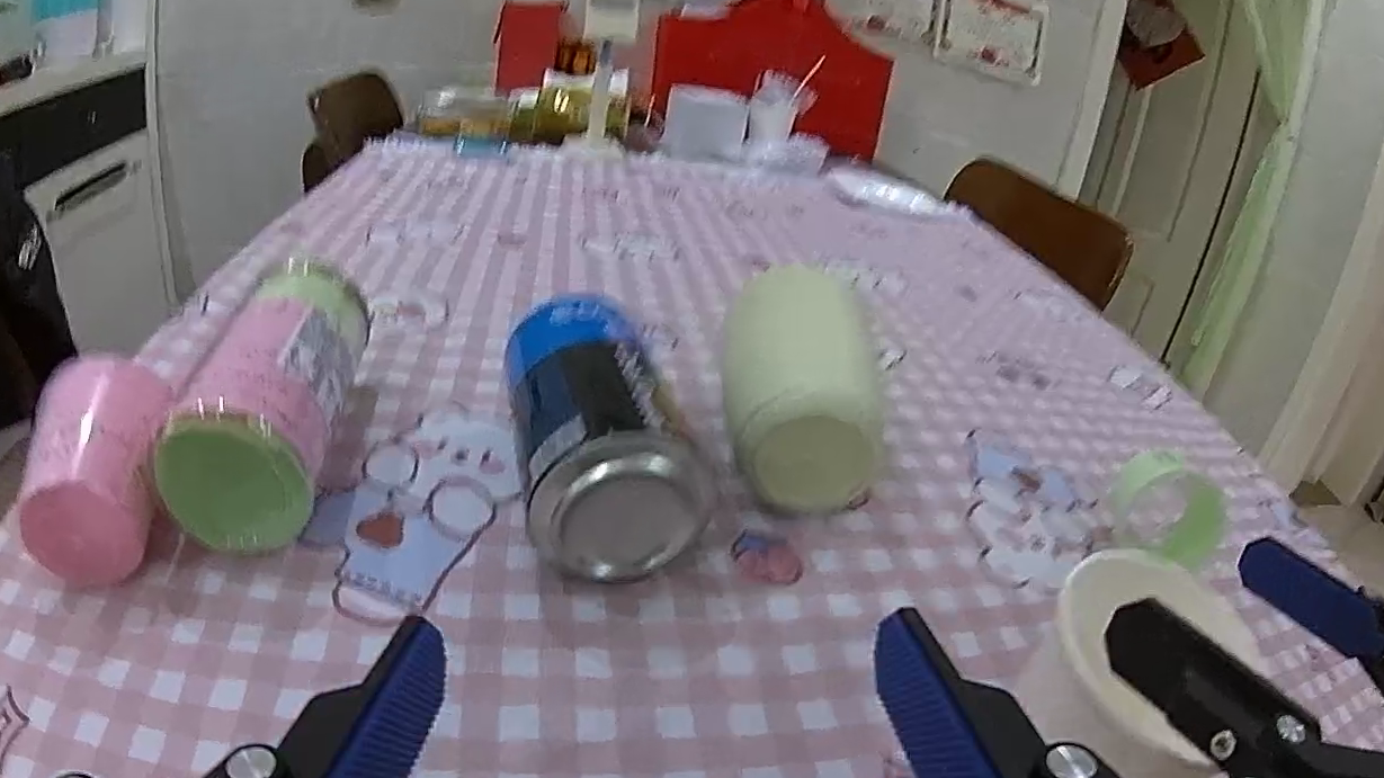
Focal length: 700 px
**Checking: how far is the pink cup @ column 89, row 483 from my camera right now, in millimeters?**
176

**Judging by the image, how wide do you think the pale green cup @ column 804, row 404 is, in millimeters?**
68

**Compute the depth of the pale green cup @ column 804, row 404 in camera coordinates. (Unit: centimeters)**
25.9

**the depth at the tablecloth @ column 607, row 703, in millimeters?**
205

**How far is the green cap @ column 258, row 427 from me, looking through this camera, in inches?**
7.8

